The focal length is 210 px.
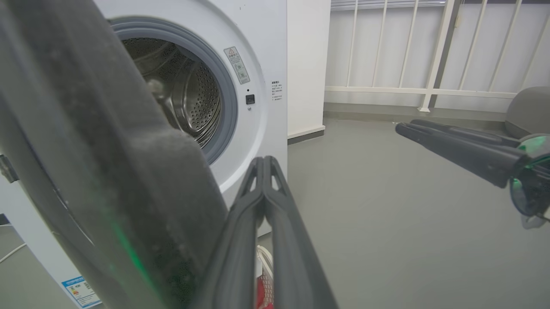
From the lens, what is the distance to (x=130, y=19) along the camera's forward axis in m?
0.35

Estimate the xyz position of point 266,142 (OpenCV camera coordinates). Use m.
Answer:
(-0.019, -0.016, 0.565)

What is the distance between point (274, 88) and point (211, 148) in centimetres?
21.6

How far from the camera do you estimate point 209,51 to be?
43.2 centimetres

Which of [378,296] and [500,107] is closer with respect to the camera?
[378,296]

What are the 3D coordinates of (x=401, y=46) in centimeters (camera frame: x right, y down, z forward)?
(86.8, -69.4, 139.5)

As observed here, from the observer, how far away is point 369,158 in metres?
1.16

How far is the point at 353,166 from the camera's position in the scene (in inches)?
42.95

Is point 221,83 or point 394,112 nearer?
point 221,83

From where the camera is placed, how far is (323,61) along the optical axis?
4.084ft

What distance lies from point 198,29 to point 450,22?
156.8 cm

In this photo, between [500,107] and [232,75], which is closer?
[232,75]

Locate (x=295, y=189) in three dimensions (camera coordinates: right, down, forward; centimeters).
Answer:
(10.0, 18.6, 95.3)

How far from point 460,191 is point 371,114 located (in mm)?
921

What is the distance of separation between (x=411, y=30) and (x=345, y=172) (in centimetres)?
108.0

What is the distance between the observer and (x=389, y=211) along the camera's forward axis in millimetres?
802

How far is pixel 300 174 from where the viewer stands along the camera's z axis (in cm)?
105.1

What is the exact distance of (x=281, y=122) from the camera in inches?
22.04

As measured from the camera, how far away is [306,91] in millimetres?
1289

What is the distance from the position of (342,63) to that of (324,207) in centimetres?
125.1

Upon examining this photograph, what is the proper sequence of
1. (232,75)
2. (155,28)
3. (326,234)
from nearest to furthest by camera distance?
1. (155,28)
2. (232,75)
3. (326,234)

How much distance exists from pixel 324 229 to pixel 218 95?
57.2cm

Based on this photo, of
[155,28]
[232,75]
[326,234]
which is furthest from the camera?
[326,234]
